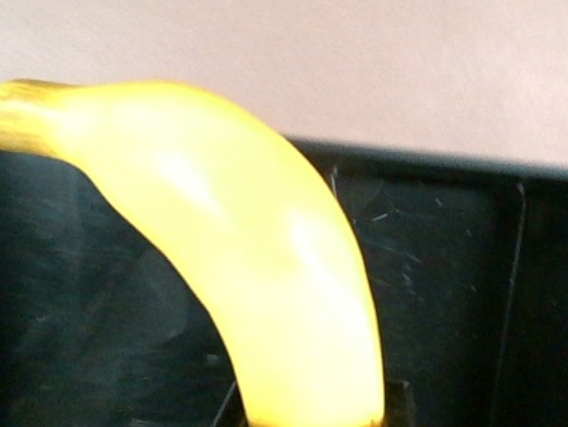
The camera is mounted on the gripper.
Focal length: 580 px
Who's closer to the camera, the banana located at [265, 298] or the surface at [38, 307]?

The banana located at [265, 298] is closer to the camera.

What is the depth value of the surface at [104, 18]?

Its depth is about 292 mm.

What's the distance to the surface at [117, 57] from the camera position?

Looks like 294 mm.

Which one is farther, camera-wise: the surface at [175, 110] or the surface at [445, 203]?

The farther one is the surface at [445, 203].

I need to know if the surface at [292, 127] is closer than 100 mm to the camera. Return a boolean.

False

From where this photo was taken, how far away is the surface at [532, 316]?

I'd estimate 270 mm.

